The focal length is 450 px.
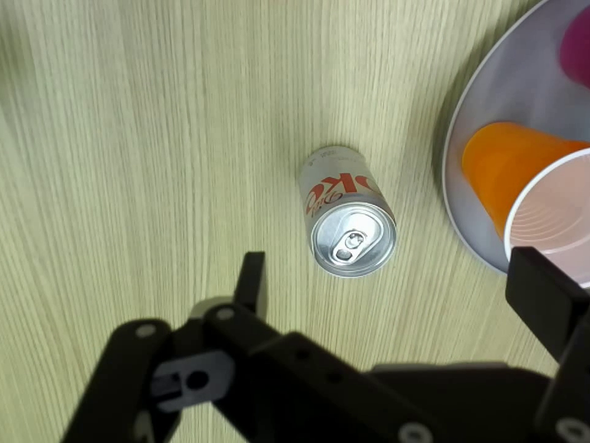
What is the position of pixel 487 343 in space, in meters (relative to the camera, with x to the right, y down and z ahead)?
(0.197, 0.125, 0.458)

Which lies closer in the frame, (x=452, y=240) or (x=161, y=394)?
(x=161, y=394)

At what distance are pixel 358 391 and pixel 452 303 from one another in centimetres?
38.5

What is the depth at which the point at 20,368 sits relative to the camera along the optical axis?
1.514 ft

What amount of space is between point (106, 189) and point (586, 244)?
357mm

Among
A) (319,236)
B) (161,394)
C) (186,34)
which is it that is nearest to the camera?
(161,394)

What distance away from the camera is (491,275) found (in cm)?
41.9

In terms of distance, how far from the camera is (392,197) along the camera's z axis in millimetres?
382

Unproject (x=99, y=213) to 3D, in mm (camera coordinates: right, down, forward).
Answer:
(-165, -7, 383)

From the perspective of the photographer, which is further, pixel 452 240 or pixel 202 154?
pixel 452 240

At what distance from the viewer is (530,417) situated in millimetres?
82

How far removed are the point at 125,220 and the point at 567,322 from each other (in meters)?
0.344

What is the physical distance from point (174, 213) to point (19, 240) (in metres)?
0.137

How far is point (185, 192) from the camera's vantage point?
37.6 cm

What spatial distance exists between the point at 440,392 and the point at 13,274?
42.5cm

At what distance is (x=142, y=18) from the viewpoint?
314mm

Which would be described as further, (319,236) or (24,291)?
(24,291)

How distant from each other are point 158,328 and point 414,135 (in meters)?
0.294

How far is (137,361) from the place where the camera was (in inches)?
3.85

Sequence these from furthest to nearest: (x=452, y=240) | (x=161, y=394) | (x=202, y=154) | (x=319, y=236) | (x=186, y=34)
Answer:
(x=452, y=240)
(x=202, y=154)
(x=186, y=34)
(x=319, y=236)
(x=161, y=394)

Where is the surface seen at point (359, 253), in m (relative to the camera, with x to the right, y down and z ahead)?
(0.040, 0.020, 0.279)

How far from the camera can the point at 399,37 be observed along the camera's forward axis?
0.322m

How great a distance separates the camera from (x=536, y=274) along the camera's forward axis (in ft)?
0.453
